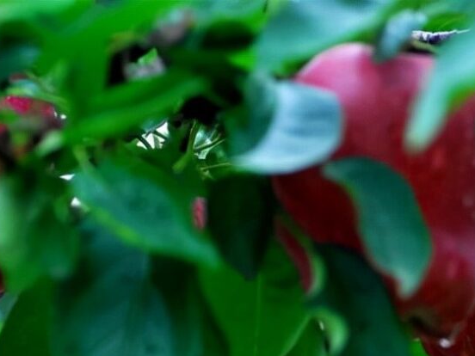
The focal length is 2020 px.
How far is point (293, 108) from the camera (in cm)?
55.7
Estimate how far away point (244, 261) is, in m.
0.61
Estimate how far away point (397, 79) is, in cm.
59.1
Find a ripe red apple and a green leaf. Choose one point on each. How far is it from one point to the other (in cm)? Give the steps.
Ripe red apple: pixel (427, 171), depth ~ 59.5 cm
Green leaf: pixel (123, 332), depth ~ 60.6 cm
Gap in the image plane ~ 10.2 cm
Depth gap = 60.6 - 59.5 = 1.1 cm
Total distance = sqrt(gap in the image plane**2 + depth gap**2) = sqrt(10.2**2 + 1.1**2) = 10.3 cm
